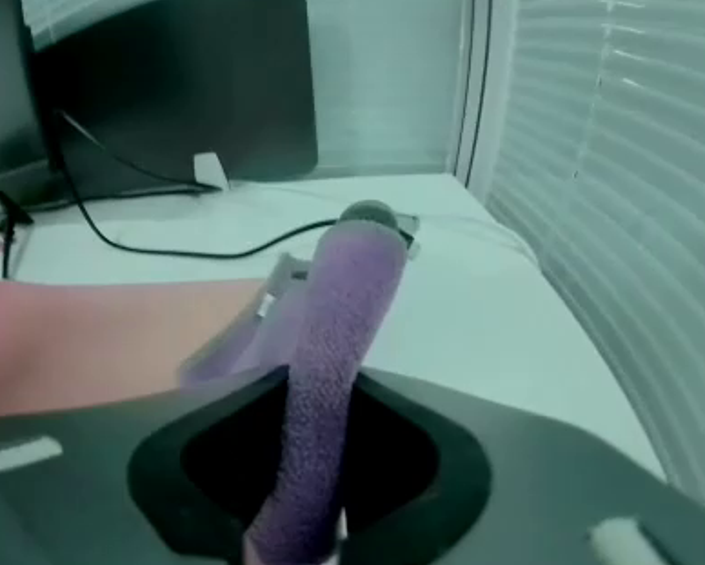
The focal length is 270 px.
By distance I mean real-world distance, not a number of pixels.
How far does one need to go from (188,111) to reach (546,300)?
1.450ft

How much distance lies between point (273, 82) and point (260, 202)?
0.495ft

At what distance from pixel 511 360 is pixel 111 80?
1.723ft

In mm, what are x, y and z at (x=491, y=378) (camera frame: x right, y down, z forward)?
(91, 65, 175)

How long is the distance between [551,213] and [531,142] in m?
0.095

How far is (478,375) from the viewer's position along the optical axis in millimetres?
178

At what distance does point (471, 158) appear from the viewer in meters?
0.393

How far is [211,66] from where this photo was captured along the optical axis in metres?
0.235

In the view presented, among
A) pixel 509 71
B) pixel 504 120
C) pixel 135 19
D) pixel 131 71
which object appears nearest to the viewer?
pixel 135 19

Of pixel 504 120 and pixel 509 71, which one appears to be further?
pixel 504 120

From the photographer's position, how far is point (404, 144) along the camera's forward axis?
377mm

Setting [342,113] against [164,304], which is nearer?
[164,304]

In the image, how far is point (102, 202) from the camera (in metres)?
0.350

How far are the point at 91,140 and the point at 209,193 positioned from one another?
213 millimetres

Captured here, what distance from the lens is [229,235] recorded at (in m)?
0.284

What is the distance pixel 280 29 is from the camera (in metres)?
0.218

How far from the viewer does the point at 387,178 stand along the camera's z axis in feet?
1.262

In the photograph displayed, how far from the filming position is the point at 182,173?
331 millimetres

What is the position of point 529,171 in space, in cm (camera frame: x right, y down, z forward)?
(23.7, -13.6, 31.7)

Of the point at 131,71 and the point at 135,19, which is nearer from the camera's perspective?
the point at 135,19

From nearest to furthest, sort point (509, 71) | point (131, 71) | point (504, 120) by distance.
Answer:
1. point (131, 71)
2. point (509, 71)
3. point (504, 120)

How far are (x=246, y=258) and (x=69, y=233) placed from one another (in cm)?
31.6

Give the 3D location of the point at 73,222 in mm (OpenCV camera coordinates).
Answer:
(-438, -77, 305)
